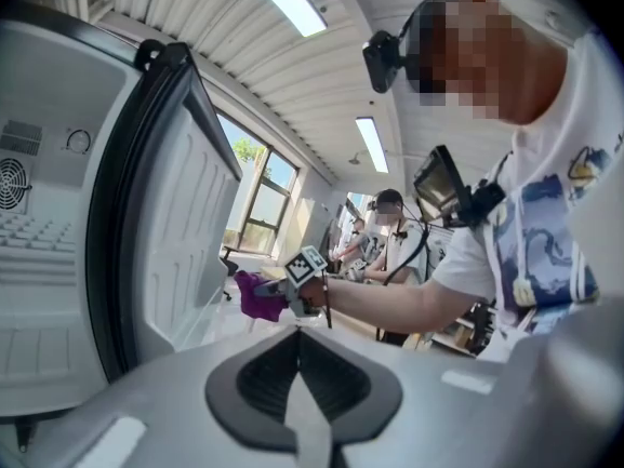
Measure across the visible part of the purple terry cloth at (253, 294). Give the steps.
True span ≈ 13.2 cm
Opposite edges: (238, 285), (280, 311)
Apparent span = √((280 - 238)² + (311 - 285)²) = 49 px
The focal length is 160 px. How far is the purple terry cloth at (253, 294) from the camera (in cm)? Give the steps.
Depth = focal length × true span / apparent span = 160 × 13.2 / 49 = 43.1 cm
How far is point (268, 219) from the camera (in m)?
3.250
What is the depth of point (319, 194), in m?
3.607
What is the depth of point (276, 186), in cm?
306.9
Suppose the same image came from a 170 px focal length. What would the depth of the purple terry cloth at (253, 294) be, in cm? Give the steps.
Depth = focal length × true span / apparent span = 170 × 13.2 / 49 = 45.8 cm
